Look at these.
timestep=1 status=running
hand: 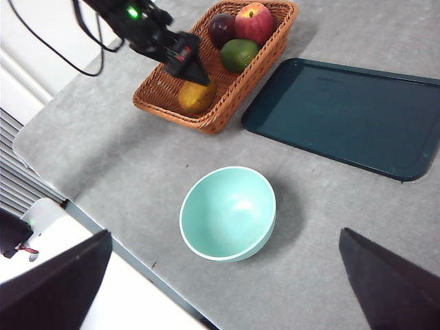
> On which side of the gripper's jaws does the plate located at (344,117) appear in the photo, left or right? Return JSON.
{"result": "right"}
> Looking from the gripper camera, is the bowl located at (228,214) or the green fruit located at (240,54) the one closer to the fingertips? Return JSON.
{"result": "bowl"}
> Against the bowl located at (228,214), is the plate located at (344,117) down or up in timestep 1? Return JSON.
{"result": "up"}
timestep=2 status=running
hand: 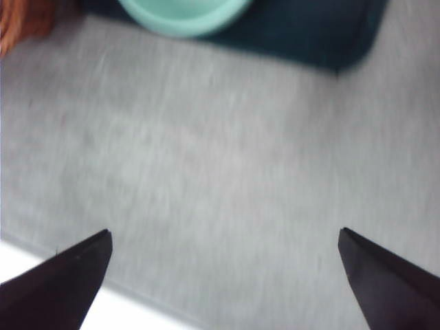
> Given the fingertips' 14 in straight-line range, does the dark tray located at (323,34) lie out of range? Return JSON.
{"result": false}
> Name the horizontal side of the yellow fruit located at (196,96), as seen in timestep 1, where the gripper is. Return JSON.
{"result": "right"}
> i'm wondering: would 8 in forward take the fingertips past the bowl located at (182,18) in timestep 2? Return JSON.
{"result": true}
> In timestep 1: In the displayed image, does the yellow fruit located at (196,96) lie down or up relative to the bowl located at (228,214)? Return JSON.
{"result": "up"}
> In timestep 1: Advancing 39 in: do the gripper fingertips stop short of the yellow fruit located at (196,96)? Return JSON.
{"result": false}
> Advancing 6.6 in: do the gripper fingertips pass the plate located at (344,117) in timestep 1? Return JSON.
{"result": false}
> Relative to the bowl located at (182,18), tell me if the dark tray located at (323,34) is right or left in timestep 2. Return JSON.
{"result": "right"}
